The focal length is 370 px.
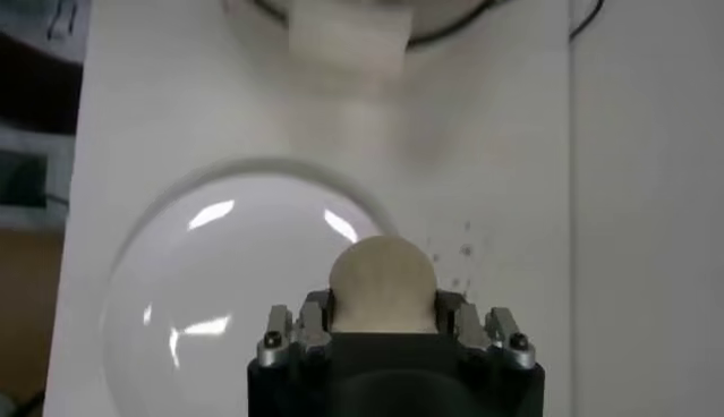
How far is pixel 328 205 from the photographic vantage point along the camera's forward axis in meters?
0.411

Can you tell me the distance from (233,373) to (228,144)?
0.249 meters

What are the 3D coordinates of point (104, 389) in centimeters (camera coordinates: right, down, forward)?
(-26.1, 18.3, 37.5)

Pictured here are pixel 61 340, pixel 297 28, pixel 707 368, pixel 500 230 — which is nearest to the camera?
pixel 297 28

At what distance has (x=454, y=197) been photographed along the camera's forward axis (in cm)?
45.9

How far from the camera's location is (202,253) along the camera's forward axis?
393mm

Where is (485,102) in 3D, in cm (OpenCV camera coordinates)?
(16.0, -13.7, 47.7)

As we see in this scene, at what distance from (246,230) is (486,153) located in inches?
12.09

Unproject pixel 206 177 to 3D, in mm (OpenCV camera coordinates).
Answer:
(-171, -34, 409)

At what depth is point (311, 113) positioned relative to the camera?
0.436m

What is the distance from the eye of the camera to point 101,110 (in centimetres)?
39.6

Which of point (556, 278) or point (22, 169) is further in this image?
point (22, 169)

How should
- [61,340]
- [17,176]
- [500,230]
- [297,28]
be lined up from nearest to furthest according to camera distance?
[297,28], [61,340], [500,230], [17,176]

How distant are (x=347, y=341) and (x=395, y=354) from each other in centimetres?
2.2

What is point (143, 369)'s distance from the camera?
1.230 ft

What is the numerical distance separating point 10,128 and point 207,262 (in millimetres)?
762

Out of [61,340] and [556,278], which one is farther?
[556,278]

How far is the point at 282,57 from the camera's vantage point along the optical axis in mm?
436

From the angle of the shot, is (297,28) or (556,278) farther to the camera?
(556,278)

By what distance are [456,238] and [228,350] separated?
0.289m

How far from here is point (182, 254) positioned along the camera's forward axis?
386 millimetres

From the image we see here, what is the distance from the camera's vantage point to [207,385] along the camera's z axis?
39.1cm

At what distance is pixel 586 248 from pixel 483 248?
133mm
